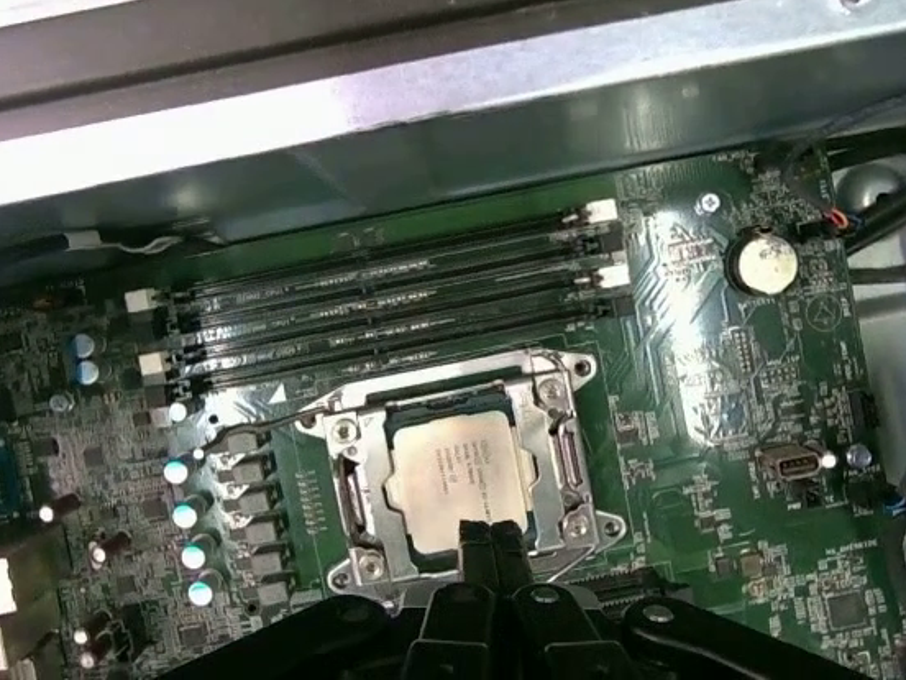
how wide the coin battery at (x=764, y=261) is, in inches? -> 0.9 in
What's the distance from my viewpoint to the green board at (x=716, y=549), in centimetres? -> 22.1 cm
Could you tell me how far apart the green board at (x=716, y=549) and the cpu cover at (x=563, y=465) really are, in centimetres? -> 6.2 cm
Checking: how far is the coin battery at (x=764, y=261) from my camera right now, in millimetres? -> 214 mm
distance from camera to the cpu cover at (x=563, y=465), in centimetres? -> 21.5 cm
